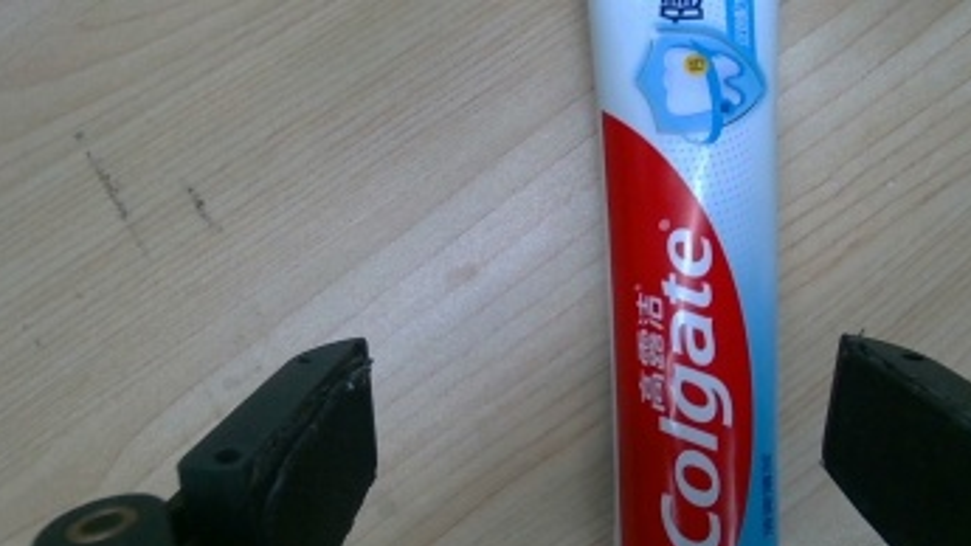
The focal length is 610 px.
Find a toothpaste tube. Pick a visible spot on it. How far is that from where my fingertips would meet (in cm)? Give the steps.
Where the fingertips would meet: pixel (593, 372), depth ≈ 11.2 cm
Toothpaste tube: pixel (685, 52), depth ≈ 14.2 cm
Ahead = object depth - fingertip depth = 14.2 - 11.2 = 3.0 cm
Right of the fingertips ≈ 2.5 cm
Down from the fingertips ≈ -7.3 cm
Straight-line distance = √(ahead² + right² + down²) = √(3.0² + 2.5² + (-7.3)²) = 8.3 cm
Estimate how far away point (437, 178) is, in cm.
16.9
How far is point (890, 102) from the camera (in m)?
0.161
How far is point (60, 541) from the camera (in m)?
0.060
